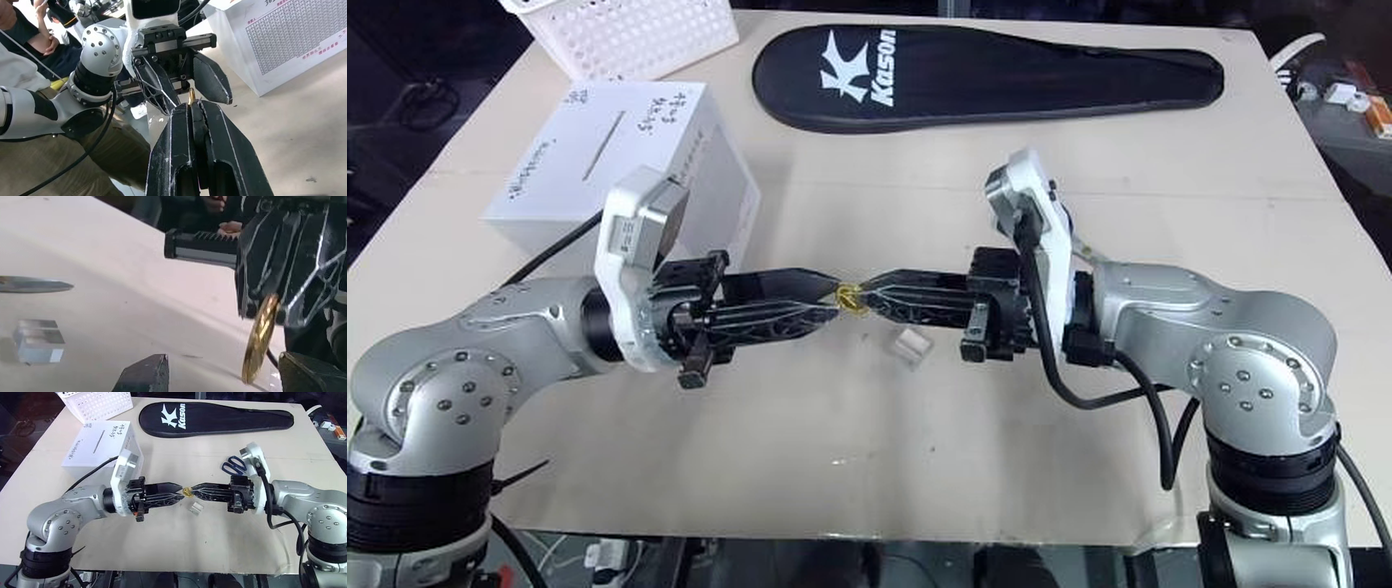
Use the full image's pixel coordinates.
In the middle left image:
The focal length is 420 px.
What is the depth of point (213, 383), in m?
0.382
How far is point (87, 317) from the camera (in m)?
0.375
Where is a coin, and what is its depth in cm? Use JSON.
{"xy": [259, 337], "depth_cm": 10.4}
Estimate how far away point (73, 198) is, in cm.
59.2
